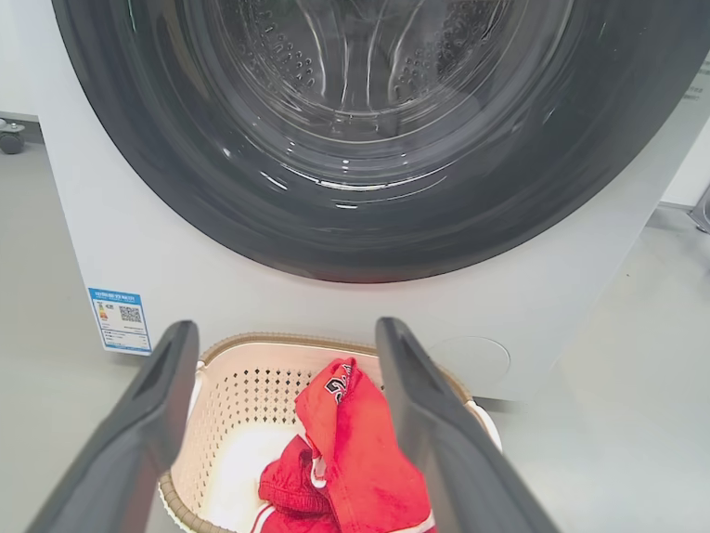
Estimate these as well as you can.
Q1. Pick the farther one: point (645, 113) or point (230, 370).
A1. point (230, 370)

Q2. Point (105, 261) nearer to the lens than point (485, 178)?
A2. no

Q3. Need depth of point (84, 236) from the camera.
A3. roughly 44.4 cm

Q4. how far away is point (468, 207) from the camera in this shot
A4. roughly 39.6 cm

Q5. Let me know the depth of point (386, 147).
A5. roughly 40.4 cm

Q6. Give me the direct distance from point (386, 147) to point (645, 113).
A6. roughly 18.3 cm

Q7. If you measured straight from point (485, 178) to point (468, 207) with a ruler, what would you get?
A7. roughly 2.6 cm

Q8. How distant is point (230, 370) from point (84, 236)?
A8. roughly 21.2 cm

